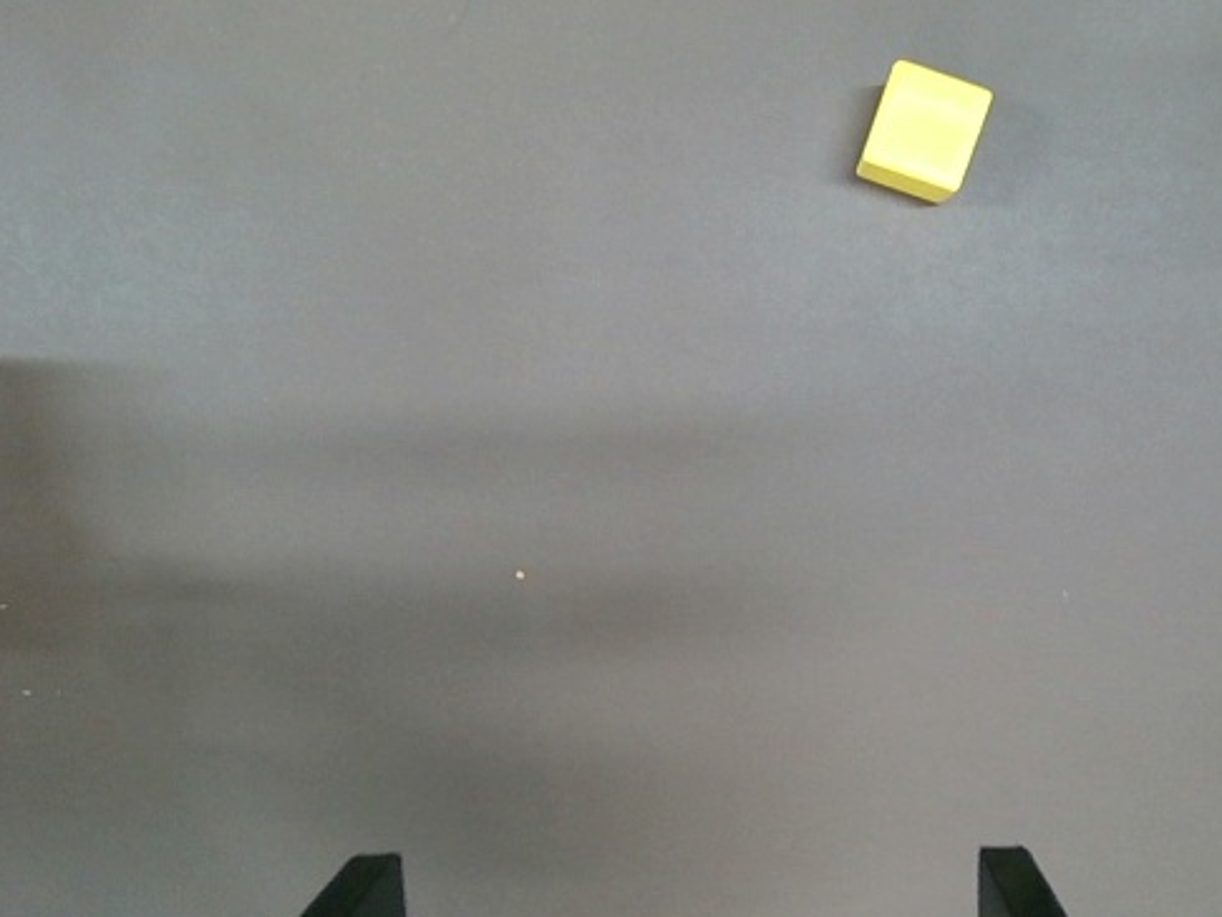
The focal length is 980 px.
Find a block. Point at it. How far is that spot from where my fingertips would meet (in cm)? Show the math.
Where the fingertips would meet: at (693, 867), depth ~ 16.4 cm
Block: at (923, 127), depth ~ 45.5 cm
Forward = object depth - fingertip depth = 45.5 - 16.4 = 29.1 cm
Right of the fingertips ~ 8.9 cm
Down from the fingertips ~ -24.1 cm
Distance = sqrt(forward**2 + right**2 + down**2) = sqrt(29.1**2 + 8.9**2 + (-24.1)**2) = 38.8 cm
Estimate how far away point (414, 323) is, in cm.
53.0
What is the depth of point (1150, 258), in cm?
50.9
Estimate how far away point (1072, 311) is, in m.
0.516
